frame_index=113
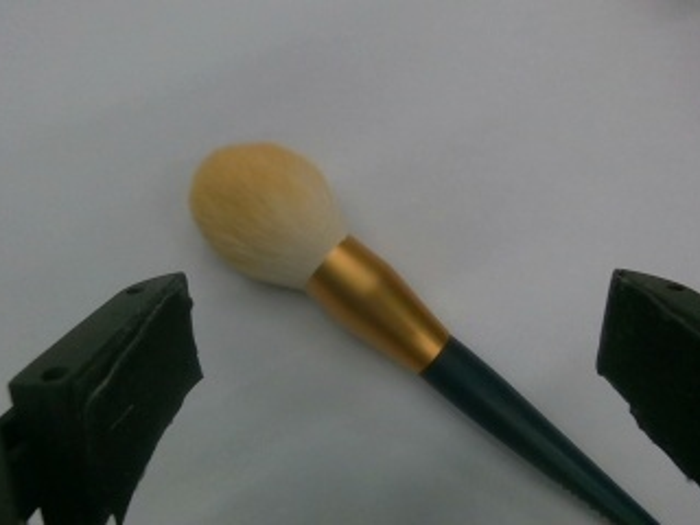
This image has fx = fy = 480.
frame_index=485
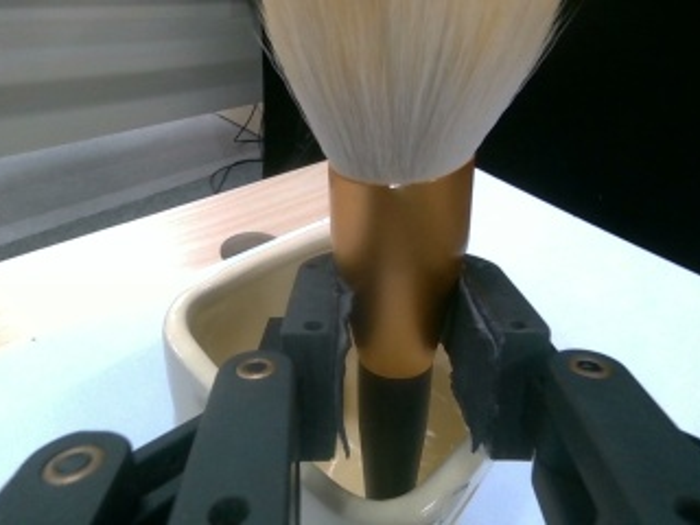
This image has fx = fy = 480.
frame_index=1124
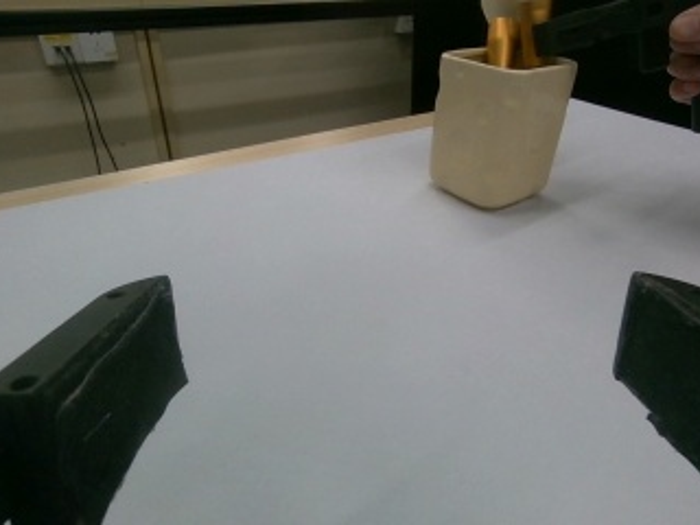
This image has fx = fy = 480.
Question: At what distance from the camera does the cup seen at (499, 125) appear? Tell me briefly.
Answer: Its depth is about 338 mm.

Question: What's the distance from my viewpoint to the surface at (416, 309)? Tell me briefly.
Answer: The camera is 276 mm from the surface at (416, 309).

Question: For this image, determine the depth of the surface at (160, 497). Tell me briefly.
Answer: Approximately 179 mm.

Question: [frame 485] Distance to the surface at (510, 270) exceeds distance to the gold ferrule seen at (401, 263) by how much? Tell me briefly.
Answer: I'd say 261 mm.

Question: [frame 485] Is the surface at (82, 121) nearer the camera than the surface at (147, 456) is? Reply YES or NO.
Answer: NO

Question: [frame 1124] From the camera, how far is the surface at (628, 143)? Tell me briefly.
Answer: Roughly 527 mm.

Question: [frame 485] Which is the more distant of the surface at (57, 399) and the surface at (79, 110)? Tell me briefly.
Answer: The farther one is the surface at (79, 110).

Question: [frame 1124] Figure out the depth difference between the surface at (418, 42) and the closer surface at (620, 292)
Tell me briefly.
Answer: By about 1108 mm.

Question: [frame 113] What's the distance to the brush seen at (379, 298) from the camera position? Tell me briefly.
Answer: Estimated at 146 mm.

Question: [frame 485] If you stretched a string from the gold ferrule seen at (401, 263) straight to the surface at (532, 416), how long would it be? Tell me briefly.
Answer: It comes to 33 mm.

